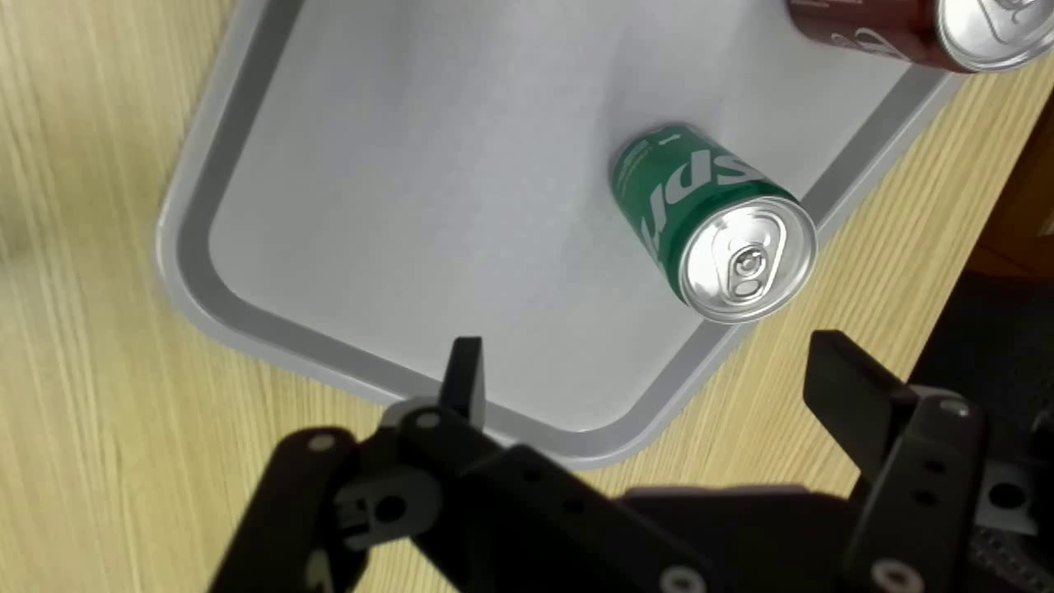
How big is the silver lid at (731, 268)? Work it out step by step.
Real size ≈ 5.3 cm
Opposite edges: (681, 291), (814, 230)
Apparent size = √((814 - 681)² + (291 - 230)²) = 146 px
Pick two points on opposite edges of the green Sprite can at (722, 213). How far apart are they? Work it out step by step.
Real size ≈ 5.2 cm
Opposite edges: (653, 258), (772, 181)
Apparent size = √((772 - 653)² + (258 - 181)²) = 142 px
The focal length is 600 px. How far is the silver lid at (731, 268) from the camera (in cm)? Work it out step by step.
Distance from the camera = focal length · real size / apparent size = 600 · 5.3 / 146 = 21.8 cm
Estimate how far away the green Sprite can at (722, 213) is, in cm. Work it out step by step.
Distance from the camera = focal length · real size / apparent size = 600 · 5.2 / 142 = 22.0 cm
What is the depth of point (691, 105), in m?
0.299
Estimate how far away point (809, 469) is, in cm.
43.8
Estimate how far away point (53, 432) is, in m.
0.352
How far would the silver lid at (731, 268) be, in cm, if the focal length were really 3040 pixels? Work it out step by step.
Distance from the camera = focal length · real size / apparent size = 3040 · 5.3 / 146 = 110.4 cm
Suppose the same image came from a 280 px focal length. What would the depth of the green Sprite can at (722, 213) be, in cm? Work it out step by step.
Distance from the camera = focal length · real size / apparent size = 280 · 5.2 / 142 = 10.3 cm
